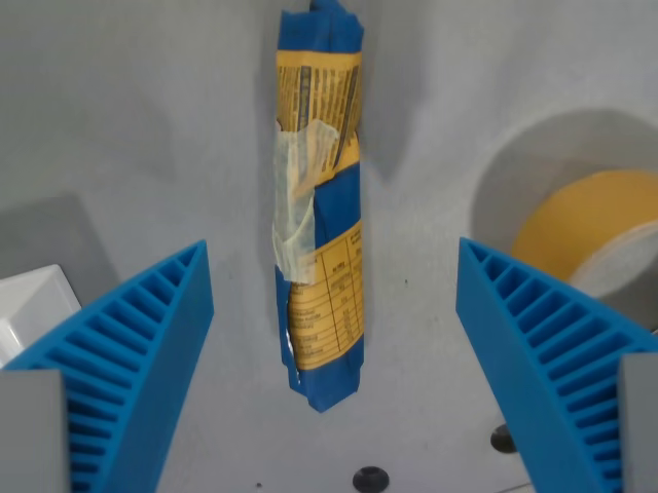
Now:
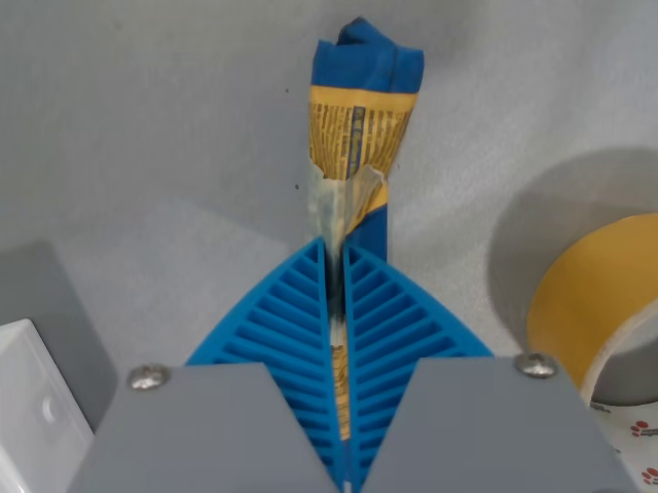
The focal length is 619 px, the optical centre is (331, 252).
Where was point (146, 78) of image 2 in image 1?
[134, 44]
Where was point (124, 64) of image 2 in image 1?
[115, 31]
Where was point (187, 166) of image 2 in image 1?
[172, 125]
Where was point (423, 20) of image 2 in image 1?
out of view
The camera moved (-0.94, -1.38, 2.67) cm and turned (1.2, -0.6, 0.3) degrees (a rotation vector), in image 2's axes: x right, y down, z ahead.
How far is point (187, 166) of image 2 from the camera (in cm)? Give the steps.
Same point in image 1: (172, 125)
Lens distortion: small
Corrected for the turn = (172, 125) rotated by (-1.2, 0.6, -0.3) degrees = (179, 140)
Disparity in y = 140 - 166 = -26 px
Pixels from centre = 140 - 252 = -112 px
Depth = (focal length · move down - pixels from centre · move ahead) / disparity = (619 · (-1.38) - (-112) · 2.67) / (-26) = (-854.22 - (-299.04)) / (-26) = -555.18 / (-26) = 21.4 cm
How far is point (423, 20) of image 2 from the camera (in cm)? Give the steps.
Same point in image 1: out of view, so can't triangulate
Estimated depth ≈ 19.7 cm
